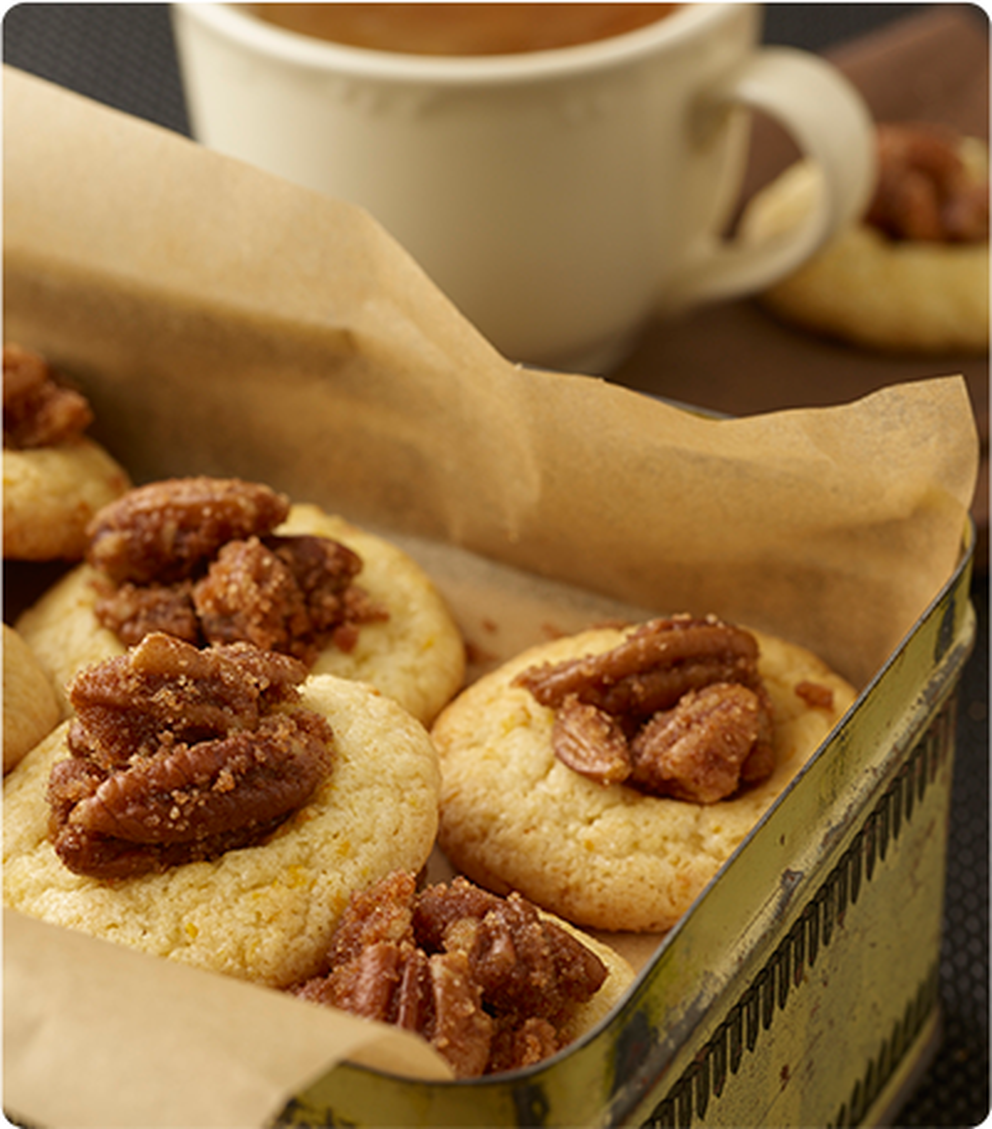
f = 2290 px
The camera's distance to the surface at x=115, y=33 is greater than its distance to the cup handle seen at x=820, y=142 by 14 centimeters.
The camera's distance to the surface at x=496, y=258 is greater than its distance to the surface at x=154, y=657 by 13 centimeters.
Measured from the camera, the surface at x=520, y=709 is 37 centimeters away.
